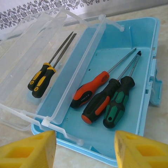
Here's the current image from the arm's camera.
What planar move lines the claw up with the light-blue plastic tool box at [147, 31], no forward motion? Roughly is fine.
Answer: right 13 centimeters, then up 5 centimeters
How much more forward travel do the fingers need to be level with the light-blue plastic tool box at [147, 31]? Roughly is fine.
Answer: 23 centimeters
